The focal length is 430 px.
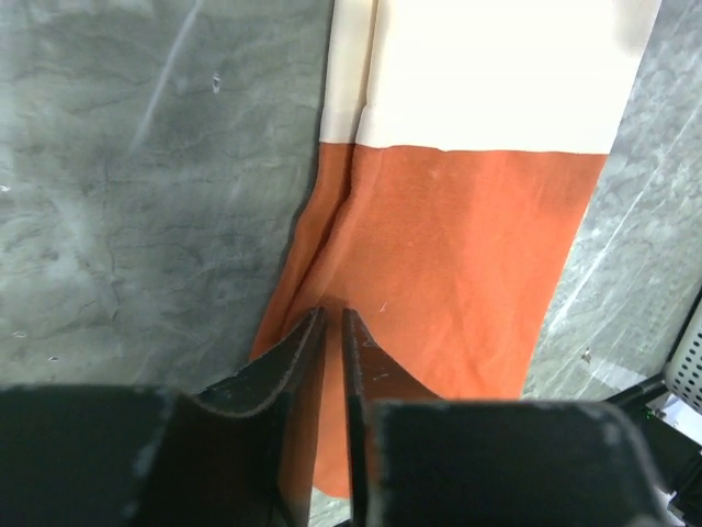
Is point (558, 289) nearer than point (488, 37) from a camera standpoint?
No

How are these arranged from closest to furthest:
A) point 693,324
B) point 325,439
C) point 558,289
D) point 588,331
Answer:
point 325,439
point 558,289
point 588,331
point 693,324

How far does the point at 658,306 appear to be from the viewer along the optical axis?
37.7cm

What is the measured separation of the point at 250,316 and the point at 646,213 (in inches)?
10.60

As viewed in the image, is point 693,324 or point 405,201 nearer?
point 405,201

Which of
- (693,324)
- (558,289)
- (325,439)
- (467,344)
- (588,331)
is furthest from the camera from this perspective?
(693,324)

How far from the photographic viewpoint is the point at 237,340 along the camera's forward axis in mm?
139

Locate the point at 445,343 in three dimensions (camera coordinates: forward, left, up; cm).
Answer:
(20.0, -4.5, -3.6)

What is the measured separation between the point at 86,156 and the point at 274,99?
4.7 centimetres

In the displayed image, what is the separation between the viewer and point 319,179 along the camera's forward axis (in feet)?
0.423

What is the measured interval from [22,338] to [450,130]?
13.8 centimetres

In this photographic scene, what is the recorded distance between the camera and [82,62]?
87 mm

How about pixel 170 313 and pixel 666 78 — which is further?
pixel 666 78

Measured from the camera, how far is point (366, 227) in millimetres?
144

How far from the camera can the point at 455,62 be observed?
13.7cm

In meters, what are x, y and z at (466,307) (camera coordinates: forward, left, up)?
(0.196, -0.053, -0.019)

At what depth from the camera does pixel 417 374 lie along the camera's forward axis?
3.47 inches

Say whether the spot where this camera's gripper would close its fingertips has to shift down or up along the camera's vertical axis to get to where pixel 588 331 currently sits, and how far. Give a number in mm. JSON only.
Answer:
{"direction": "down", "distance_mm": 29}

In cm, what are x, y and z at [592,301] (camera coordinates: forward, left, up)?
(28.8, -16.4, -2.4)

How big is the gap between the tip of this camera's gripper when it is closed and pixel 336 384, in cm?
3.4

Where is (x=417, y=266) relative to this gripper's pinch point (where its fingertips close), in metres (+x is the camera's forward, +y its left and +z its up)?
(0.016, -0.032, 0.018)

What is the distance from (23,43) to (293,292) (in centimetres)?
9.0

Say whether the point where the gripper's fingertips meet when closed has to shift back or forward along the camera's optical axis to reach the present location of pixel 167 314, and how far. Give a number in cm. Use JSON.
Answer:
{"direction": "back", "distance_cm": 2.8}

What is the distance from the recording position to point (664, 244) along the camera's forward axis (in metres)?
0.318

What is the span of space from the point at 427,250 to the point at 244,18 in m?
0.099

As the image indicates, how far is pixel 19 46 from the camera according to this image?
81 millimetres

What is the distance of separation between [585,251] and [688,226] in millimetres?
152
